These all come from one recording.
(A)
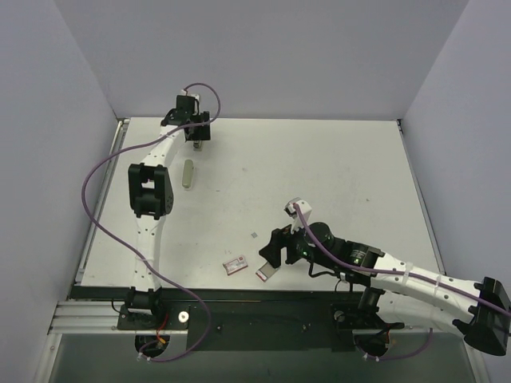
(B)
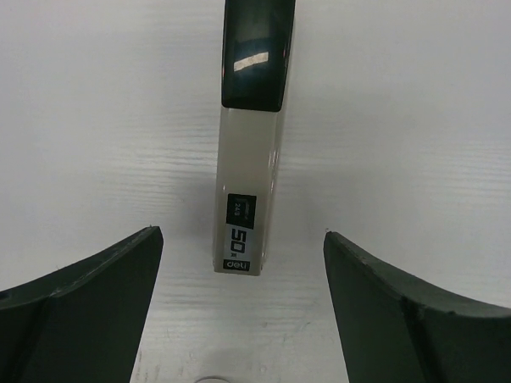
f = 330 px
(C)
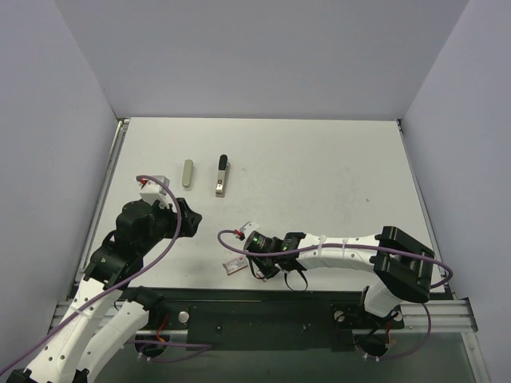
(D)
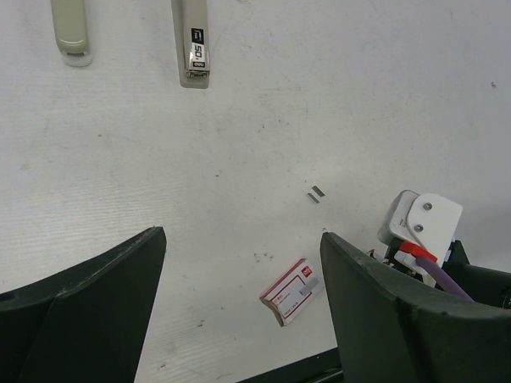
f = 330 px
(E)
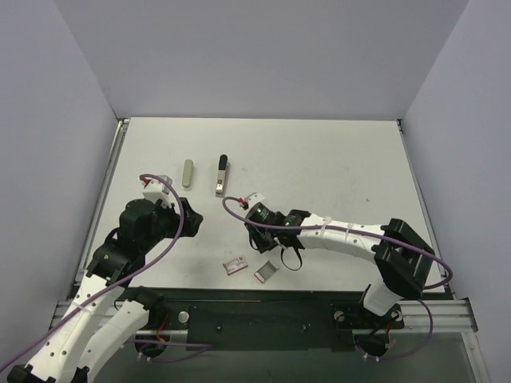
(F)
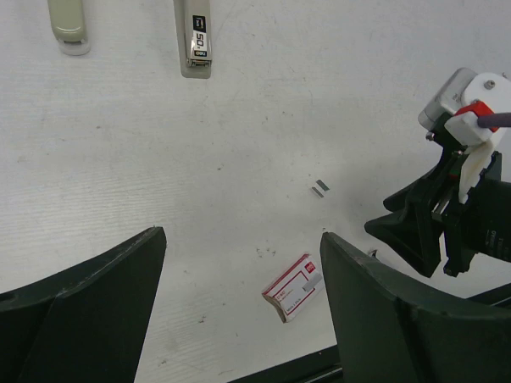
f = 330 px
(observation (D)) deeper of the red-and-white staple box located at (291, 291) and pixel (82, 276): The red-and-white staple box located at (291, 291)
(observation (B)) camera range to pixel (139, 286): 121 millimeters
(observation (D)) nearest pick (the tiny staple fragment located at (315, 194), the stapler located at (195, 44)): The stapler
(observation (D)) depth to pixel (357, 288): 94 millimeters
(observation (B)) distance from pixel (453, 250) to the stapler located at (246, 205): 134 millimeters
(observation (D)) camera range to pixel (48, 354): 66 millimeters
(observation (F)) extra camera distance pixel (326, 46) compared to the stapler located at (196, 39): 101 millimeters
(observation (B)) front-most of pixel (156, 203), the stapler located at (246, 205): The stapler located at (246, 205)
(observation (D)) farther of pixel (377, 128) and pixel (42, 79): Pixel (377, 128)
